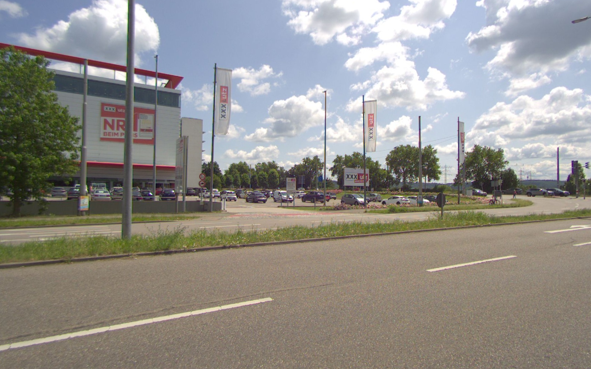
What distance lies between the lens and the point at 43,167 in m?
21.7

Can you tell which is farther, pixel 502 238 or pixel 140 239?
pixel 502 238

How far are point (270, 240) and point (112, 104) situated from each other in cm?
8005

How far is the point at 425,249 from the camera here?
303 inches

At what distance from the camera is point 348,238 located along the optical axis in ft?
29.6

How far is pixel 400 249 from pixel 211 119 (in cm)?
2169

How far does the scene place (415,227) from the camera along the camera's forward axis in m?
11.2

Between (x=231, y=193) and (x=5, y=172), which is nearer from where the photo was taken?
(x=5, y=172)

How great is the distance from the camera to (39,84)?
2148cm

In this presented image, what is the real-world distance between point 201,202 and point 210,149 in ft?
26.0

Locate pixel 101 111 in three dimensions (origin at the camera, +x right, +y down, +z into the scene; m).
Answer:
(-42.64, -15.42, 73.89)

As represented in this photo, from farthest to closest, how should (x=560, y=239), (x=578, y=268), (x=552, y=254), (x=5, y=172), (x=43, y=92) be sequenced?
1. (x=43, y=92)
2. (x=5, y=172)
3. (x=560, y=239)
4. (x=552, y=254)
5. (x=578, y=268)

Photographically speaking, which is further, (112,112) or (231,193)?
(112,112)

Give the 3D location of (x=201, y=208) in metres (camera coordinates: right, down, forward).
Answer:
(-7.43, 1.85, 26.79)

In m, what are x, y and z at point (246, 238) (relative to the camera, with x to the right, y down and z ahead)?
(-1.19, 1.26, 8.26)

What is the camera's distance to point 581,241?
914 cm

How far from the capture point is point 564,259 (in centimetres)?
685

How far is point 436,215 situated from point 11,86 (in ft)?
80.8

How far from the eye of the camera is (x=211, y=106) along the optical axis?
26335mm

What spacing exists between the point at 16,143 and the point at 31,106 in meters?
2.22

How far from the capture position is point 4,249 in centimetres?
628

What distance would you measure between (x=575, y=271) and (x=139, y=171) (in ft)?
272

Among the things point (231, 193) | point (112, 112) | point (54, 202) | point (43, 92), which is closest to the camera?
point (43, 92)
